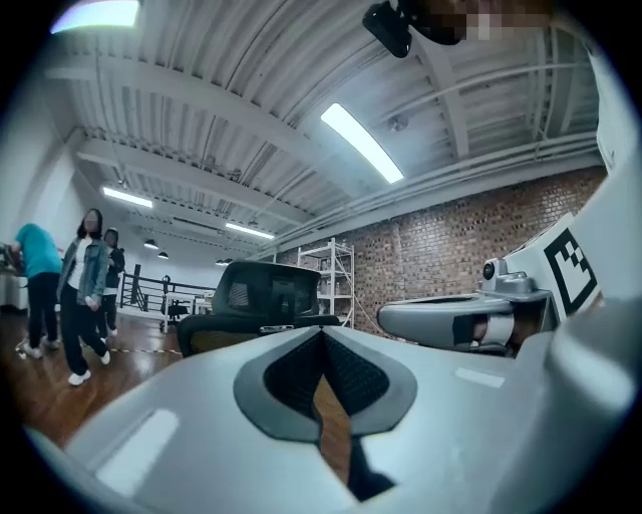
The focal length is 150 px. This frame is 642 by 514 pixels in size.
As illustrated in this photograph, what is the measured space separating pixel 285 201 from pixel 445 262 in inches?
129.39

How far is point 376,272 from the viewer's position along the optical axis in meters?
2.620

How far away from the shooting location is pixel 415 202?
228.3 cm

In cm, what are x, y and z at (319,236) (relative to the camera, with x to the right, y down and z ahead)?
(-6.1, -45.2, 393.0)

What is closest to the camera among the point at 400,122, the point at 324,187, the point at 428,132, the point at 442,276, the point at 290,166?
the point at 400,122

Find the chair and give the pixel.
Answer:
(264, 294)

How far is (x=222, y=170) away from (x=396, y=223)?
10.667 feet

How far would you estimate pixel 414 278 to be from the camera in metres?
2.124

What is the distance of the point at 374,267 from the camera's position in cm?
267.2

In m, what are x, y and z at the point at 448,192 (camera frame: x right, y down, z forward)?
(2.005, -0.971, 1.882)

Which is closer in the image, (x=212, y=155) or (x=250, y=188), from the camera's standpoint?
(x=212, y=155)

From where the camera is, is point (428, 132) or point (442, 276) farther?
point (442, 276)

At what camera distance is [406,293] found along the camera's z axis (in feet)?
7.094

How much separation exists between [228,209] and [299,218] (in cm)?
195.9

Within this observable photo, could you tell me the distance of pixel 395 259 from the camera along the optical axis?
241.2 cm

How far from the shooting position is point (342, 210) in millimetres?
2826

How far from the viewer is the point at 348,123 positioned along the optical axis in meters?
1.012

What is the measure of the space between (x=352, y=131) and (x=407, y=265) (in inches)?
80.24
